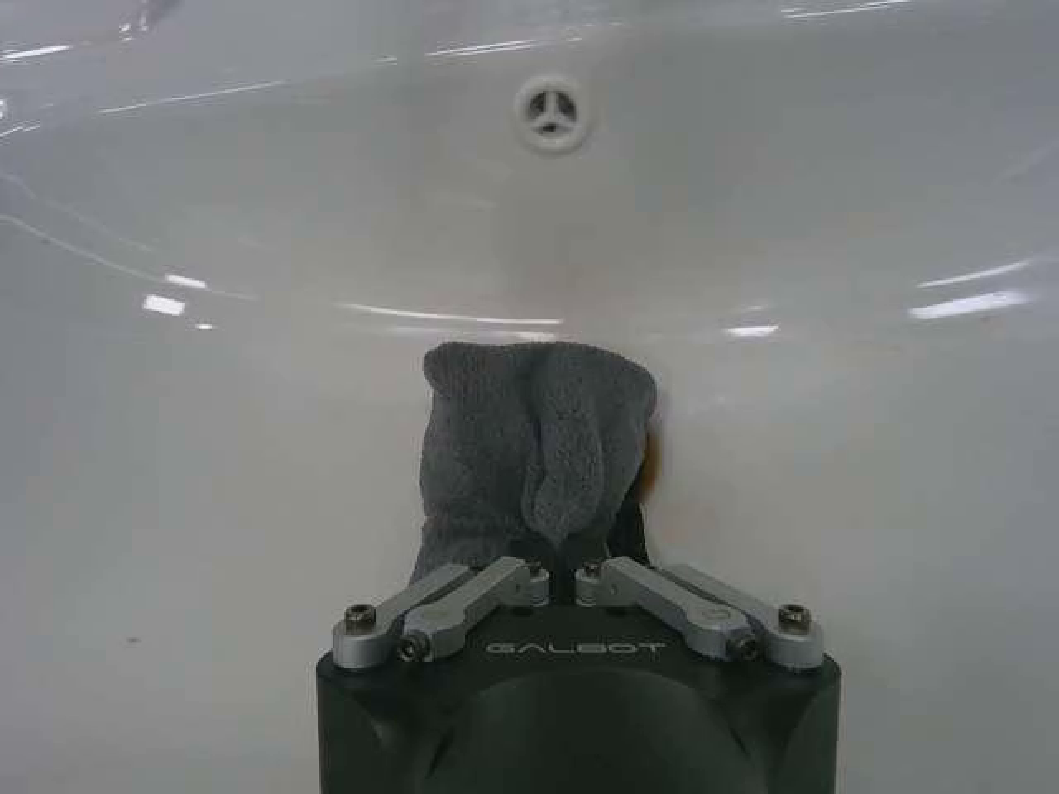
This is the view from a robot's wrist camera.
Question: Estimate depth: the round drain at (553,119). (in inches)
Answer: 9.5

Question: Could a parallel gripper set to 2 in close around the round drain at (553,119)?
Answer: Yes

